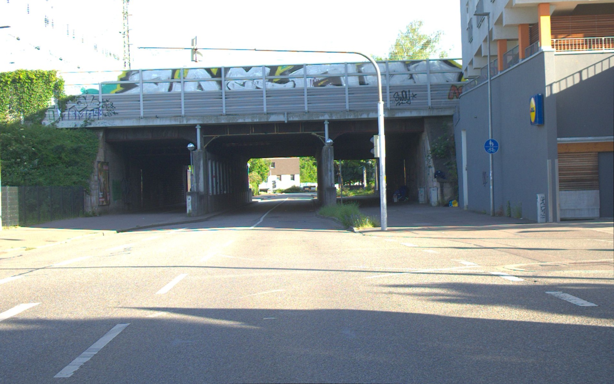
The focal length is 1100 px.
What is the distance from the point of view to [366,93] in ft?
219

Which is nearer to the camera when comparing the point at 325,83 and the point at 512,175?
the point at 512,175

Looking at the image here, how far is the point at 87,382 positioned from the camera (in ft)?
28.0

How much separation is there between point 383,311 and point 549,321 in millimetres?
1963

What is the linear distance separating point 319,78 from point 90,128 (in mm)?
14283

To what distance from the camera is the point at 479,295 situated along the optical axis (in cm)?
1397

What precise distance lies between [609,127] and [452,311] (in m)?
25.6

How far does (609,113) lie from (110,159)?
37.3 metres

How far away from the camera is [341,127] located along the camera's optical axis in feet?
225

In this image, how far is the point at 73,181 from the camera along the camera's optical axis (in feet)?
202

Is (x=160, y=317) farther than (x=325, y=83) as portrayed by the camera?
No

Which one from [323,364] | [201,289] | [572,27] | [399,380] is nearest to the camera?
[399,380]

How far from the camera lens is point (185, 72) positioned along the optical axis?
66.8m

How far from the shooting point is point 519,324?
11.4 meters

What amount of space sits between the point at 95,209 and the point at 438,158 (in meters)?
19.8

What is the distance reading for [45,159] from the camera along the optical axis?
63648mm

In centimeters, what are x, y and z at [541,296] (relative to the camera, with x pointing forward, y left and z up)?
(1377, -298, -136)

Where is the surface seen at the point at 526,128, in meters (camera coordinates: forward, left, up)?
(40.43, -8.18, 2.17)

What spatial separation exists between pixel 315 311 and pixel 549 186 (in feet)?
83.4

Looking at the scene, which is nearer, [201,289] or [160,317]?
[160,317]

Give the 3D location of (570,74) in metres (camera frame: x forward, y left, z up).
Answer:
(36.46, -8.85, 3.76)

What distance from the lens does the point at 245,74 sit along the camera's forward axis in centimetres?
6688

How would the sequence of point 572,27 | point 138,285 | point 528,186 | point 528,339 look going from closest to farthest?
point 528,339
point 138,285
point 572,27
point 528,186
